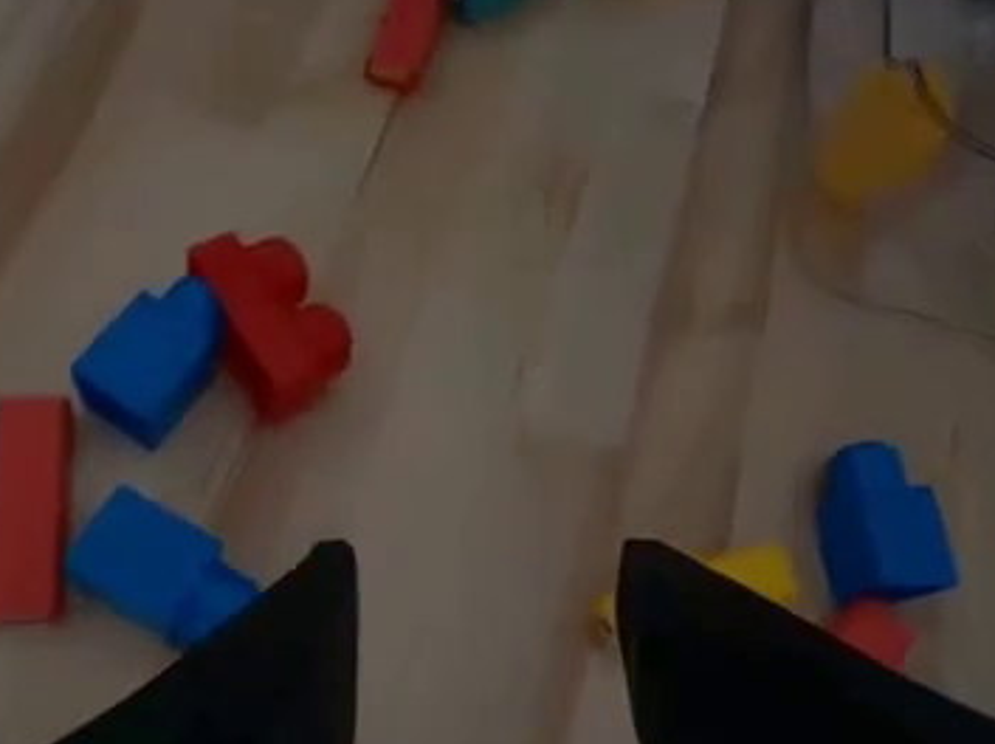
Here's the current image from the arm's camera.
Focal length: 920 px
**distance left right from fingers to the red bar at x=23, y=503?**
left: 13.9 centimetres

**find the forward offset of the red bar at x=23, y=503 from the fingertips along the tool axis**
17.5 centimetres

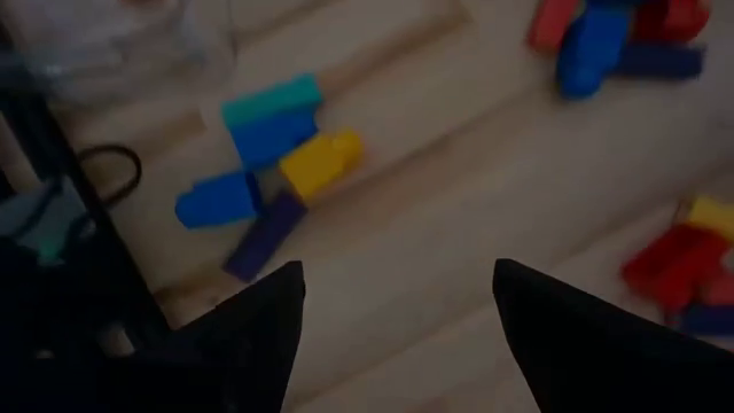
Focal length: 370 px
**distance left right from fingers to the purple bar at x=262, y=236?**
left: 9.3 centimetres

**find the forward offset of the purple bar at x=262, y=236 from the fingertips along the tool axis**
16.4 centimetres

